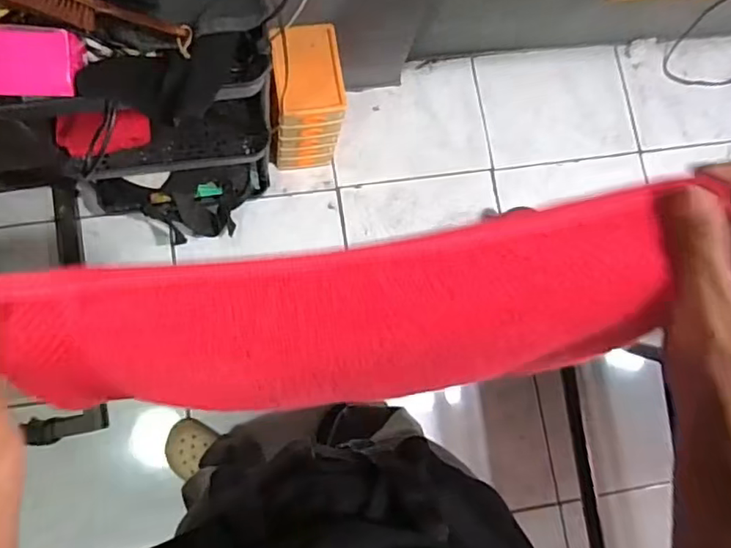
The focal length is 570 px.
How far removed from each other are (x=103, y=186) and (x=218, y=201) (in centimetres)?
23.5

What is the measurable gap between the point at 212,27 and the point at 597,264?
1.871 feet

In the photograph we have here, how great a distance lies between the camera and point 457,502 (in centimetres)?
43.2

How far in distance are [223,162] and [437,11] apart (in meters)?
0.58

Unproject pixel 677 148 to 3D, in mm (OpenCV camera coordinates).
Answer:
(808, -328, 1549)

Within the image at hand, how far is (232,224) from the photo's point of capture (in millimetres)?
1251

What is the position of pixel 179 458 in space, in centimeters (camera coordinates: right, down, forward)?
(-38.0, 37.7, 113.1)

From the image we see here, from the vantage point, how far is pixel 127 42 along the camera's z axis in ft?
2.17

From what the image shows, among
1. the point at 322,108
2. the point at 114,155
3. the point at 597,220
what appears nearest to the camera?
the point at 597,220

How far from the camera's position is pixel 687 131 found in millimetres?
1531

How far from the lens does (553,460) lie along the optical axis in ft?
4.33

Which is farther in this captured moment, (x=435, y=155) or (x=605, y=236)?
(x=435, y=155)

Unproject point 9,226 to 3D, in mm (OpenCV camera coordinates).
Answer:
(-802, -108, 1220)

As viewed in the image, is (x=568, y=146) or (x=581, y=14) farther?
(x=568, y=146)

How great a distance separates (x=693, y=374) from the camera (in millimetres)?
299

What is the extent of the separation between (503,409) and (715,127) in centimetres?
92.5

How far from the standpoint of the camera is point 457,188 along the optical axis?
138.6 cm

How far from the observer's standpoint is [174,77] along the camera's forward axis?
0.65m

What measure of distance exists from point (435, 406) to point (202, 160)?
2.444ft

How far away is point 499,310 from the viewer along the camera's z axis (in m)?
0.29

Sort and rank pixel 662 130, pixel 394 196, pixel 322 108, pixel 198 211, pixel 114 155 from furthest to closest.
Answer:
pixel 662 130
pixel 394 196
pixel 198 211
pixel 322 108
pixel 114 155

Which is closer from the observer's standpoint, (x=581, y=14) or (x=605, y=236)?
(x=605, y=236)

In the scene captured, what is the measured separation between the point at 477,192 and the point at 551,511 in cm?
75.2
